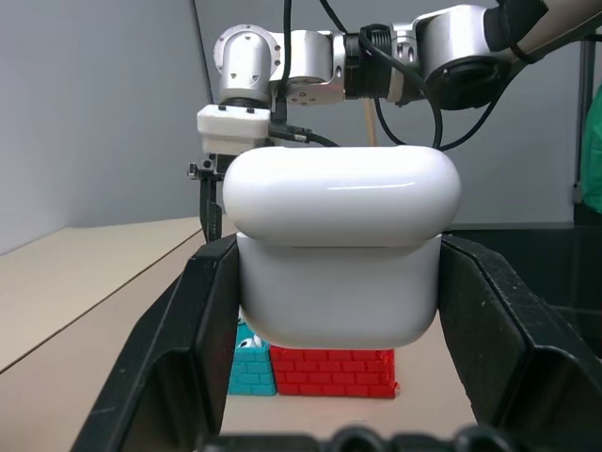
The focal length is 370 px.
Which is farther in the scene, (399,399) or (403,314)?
(399,399)

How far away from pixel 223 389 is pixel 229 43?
0.332 m

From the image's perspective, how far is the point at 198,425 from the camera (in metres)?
0.067

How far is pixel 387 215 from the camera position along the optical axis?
7.5cm

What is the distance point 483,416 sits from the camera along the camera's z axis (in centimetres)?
6.9

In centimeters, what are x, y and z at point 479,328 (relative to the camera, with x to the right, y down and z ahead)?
(3.4, 1.9, 7.0)

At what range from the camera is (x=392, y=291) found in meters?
0.086

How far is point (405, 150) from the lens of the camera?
0.254 ft

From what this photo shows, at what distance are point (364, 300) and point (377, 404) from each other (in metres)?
0.144

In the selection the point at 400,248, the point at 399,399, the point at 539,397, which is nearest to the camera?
the point at 539,397

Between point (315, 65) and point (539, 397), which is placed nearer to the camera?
point (539, 397)

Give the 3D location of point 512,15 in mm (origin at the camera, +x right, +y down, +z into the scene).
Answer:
(171, -171, 295)

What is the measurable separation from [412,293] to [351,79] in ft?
1.051

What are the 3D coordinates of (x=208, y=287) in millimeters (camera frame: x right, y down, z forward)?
(-18, 12, 72)

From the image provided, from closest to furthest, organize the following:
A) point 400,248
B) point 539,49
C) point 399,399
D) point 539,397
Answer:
1. point 539,397
2. point 400,248
3. point 399,399
4. point 539,49

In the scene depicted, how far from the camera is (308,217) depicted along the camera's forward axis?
3.04 inches

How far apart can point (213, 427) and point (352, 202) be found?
0.051m

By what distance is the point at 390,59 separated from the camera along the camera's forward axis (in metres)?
0.342

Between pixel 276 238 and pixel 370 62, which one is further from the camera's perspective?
pixel 370 62

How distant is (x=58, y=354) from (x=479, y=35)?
0.451 meters

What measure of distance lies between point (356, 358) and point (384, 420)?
34 mm

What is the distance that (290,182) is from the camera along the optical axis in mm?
77

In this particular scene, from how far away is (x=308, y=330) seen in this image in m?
0.091
